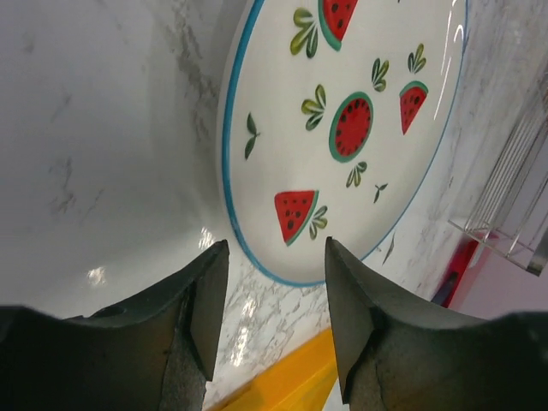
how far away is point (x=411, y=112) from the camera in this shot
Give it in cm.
25.8
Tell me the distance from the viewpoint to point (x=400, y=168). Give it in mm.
279
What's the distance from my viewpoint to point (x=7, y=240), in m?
0.104
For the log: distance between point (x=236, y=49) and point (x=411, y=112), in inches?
6.8
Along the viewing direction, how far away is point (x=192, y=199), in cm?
14.7
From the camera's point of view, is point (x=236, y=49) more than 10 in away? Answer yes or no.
no
